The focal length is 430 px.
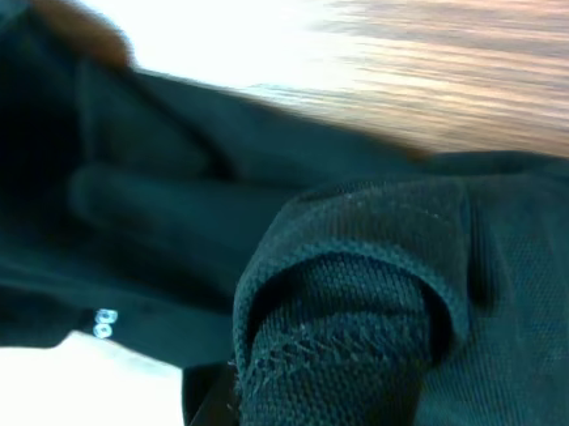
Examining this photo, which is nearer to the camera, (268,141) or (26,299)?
(268,141)

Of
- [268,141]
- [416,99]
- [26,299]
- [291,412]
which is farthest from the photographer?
[26,299]

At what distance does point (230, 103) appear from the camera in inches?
7.47

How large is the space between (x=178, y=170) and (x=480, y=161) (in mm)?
131

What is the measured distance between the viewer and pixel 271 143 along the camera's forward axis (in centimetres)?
18.7

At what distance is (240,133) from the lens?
0.191m

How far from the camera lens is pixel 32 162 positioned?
0.673 feet

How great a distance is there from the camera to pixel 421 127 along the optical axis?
0.165m

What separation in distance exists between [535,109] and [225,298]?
151 millimetres

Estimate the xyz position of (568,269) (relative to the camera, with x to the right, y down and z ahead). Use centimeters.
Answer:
(9.6, 1.9, 14.4)

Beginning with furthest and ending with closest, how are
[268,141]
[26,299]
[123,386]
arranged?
[123,386] > [26,299] > [268,141]

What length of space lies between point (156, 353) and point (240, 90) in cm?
15.1

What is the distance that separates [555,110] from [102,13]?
0.666ft

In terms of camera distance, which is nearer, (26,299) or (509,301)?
(509,301)

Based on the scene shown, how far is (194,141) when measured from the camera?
0.200 m

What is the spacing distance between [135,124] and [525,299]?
17.9cm

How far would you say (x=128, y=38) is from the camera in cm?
20.5

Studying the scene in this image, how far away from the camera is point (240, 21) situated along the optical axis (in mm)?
182

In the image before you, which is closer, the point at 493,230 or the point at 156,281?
the point at 493,230

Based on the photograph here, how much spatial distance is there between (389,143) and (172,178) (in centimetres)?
10.1

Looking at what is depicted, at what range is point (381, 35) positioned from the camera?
0.163m

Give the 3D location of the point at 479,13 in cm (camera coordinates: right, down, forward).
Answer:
(6.8, -7.0, 15.0)

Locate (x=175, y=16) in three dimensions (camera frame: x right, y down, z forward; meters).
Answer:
(-0.050, -0.090, 0.193)
